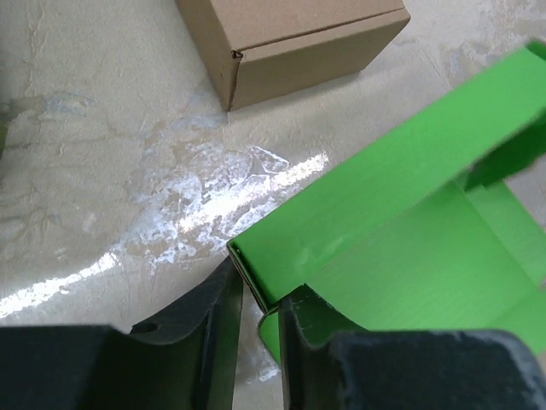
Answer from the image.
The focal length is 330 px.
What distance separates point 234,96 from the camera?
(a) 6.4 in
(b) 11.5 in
a
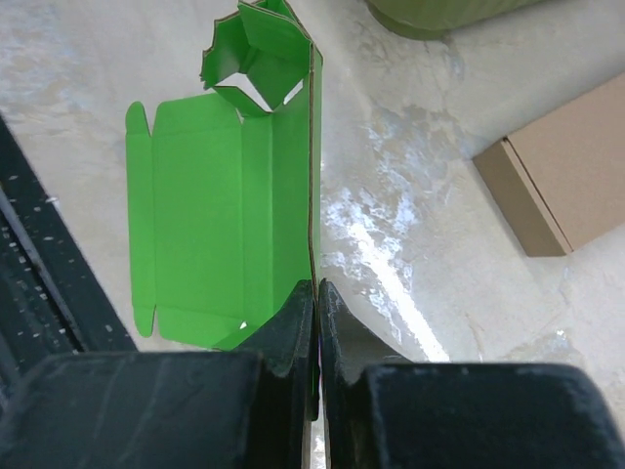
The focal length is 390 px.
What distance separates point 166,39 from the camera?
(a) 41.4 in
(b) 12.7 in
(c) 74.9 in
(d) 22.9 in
b
